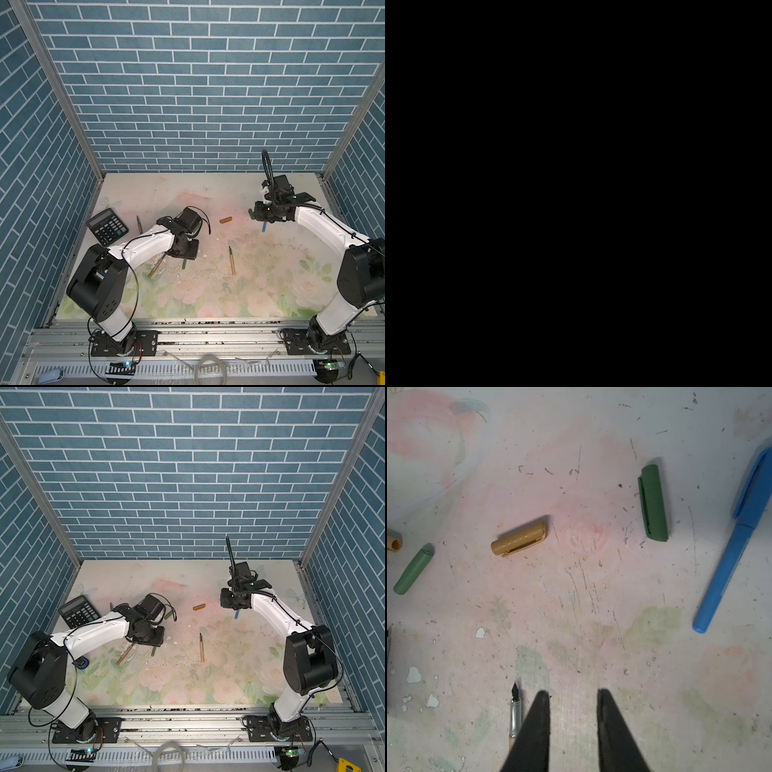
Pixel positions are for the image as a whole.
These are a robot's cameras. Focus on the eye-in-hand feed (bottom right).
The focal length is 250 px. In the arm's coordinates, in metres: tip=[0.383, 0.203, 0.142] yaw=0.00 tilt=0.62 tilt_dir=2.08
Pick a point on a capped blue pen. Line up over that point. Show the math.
Capped blue pen: at (741, 536)
Going straight down, the gripper lands at: (615, 634)
Error right in the picture ≈ 0.093 m
Error up in the picture ≈ 0.073 m
Picture right, in the arm's axes = (cos(yaw), sin(yaw)) = (cos(0.00), sin(0.00)) = (1.000, 0.000)
Picture up, in the arm's axes = (-sin(yaw), cos(yaw)) = (0.000, 1.000)
Move = error right × picture right + error up × picture up = 0.093 × (1.000, 0.000) + 0.073 × (0.000, 1.000) = (0.093, 0.073) m
Goal = tip + move = (0.383, 0.203) + (0.093, 0.073) = (0.476, 0.276) m
Distance to move = √(0.093² + 0.073²) = 0.118 m
Lined up already (within 0.02 m)? 0.118 ≥ 0.02, so no
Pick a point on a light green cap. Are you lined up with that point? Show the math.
Light green cap: at (413, 568)
Going straight down, the gripper lands at: (615, 634)
Error right in the picture ≈ -0.216 m
Error up in the picture ≈ 0.055 m
Picture right, in the arm's axes = (cos(yaw), sin(yaw)) = (cos(0.00), sin(0.00)) = (1.000, 0.000)
Picture up, in the arm's axes = (-sin(yaw), cos(yaw)) = (0.000, 1.000)
Move = error right × picture right + error up × picture up = -0.216 × (1.000, 0.000) + 0.055 × (0.000, 1.000) = (-0.216, 0.055) m
Goal = tip + move = (0.383, 0.203) + (-0.216, 0.055) = (0.167, 0.258) m
Distance to move = √((-0.216)² + 0.055²) = 0.223 m
Lined up (within 0.02 m)? 0.223 ≥ 0.02, so no
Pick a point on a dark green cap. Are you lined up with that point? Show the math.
Dark green cap: at (653, 503)
Going straight down, the gripper lands at: (615, 634)
Error right in the picture ≈ 0.033 m
Error up in the picture ≈ 0.100 m
Picture right, in the arm's axes = (cos(yaw), sin(yaw)) = (cos(0.00), sin(0.00)) = (1.000, 0.000)
Picture up, in the arm's axes = (-sin(yaw), cos(yaw)) = (0.000, 1.000)
Move = error right × picture right + error up × picture up = 0.033 × (1.000, 0.000) + 0.100 × (0.000, 1.000) = (0.033, 0.100) m
Goal = tip + move = (0.383, 0.203) + (0.033, 0.100) = (0.416, 0.303) m
Distance to move = √(0.033² + 0.100²) = 0.105 m
Lined up (within 0.02 m)? 0.105 ≥ 0.02, so no
